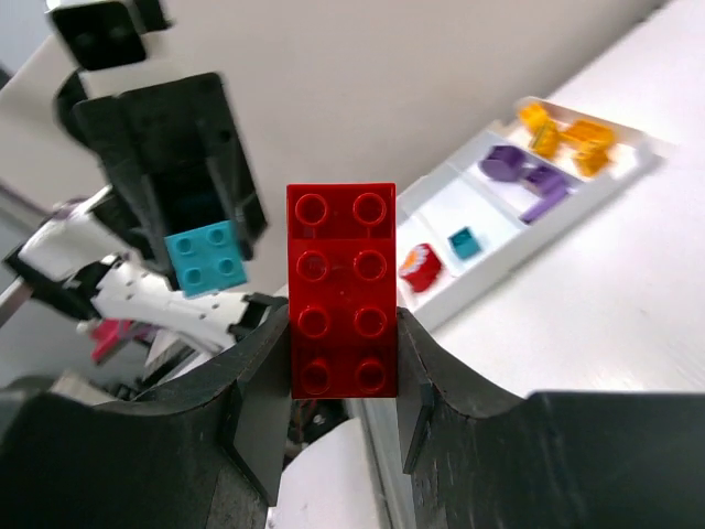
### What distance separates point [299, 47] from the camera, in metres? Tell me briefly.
Relative to the camera, point [299, 47] sits at a depth of 0.673 metres.

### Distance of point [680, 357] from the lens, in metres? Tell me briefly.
The z-distance from the camera to point [680, 357] is 0.337 metres.

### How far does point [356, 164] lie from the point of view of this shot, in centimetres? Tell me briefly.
Point [356, 164] lies at roughly 77.7 centimetres from the camera.

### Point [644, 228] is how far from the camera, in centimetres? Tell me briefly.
Seen from the camera, point [644, 228] lies at a depth of 43.3 centimetres.

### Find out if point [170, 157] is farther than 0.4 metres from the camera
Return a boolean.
False

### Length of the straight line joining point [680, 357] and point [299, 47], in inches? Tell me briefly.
Going straight from point [680, 357] to point [299, 47] covers 25.0 inches.

